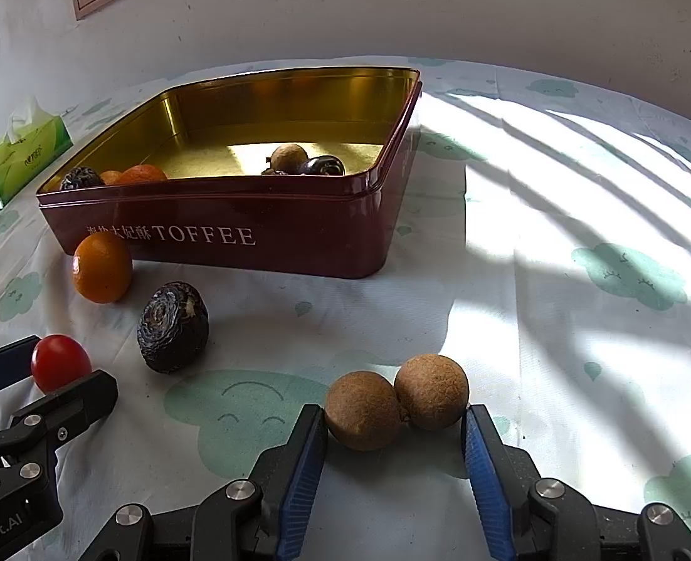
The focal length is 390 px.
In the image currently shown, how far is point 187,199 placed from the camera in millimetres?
162

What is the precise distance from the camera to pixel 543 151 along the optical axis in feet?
0.84

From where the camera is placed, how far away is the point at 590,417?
112 millimetres

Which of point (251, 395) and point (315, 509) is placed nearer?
point (315, 509)

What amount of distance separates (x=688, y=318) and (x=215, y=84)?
1.256ft

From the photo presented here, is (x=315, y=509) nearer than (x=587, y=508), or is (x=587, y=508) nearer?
(x=587, y=508)

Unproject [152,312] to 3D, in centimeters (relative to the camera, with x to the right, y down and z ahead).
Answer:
(-8.0, 1.1, 14.5)

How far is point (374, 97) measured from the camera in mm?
279

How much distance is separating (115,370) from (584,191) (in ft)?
0.94

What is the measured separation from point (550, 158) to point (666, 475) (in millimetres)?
230

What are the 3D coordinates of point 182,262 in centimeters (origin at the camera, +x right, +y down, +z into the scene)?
(-8.8, -1.1, 19.5)

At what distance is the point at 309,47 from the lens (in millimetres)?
591

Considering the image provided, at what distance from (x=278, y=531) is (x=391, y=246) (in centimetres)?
14.3

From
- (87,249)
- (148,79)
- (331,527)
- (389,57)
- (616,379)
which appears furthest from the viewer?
(148,79)

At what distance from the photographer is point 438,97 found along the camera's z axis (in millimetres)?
343

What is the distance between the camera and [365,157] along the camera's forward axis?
0.834ft

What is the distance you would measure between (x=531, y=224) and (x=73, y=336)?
25.4cm

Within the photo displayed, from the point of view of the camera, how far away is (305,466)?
0.286ft

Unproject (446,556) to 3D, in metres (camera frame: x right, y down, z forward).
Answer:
(0.027, 0.080, 0.088)

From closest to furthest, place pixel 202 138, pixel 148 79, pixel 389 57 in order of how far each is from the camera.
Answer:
pixel 202 138 < pixel 389 57 < pixel 148 79

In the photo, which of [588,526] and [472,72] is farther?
[472,72]

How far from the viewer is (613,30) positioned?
39.3 centimetres

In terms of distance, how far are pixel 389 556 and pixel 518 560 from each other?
5.1 centimetres
